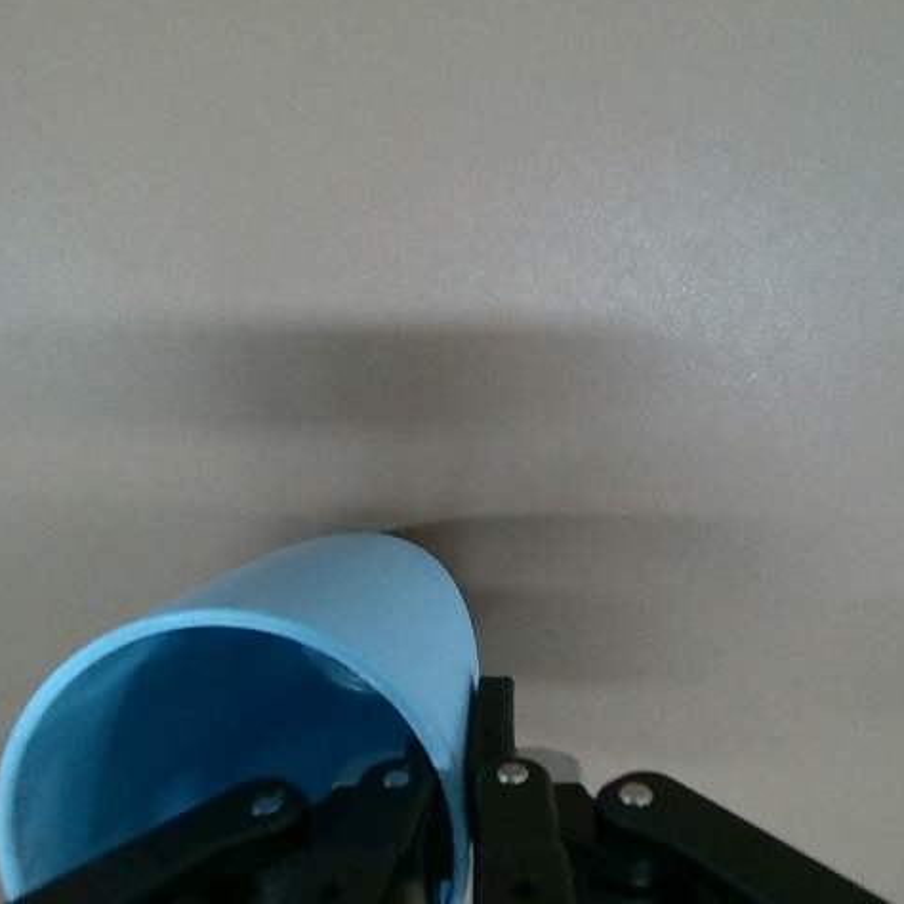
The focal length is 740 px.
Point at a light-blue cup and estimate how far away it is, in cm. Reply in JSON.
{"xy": [296, 670], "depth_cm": 20.9}
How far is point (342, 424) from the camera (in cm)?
21.4
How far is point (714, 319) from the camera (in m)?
0.203
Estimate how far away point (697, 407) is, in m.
0.207
